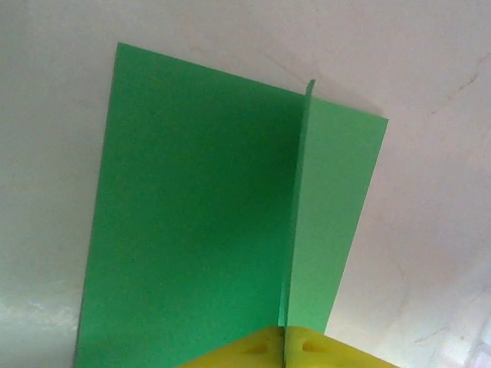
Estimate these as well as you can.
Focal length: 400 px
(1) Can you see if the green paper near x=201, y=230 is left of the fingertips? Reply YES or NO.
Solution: YES
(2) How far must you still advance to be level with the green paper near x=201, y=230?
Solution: 2.9 cm in the pointing direction.
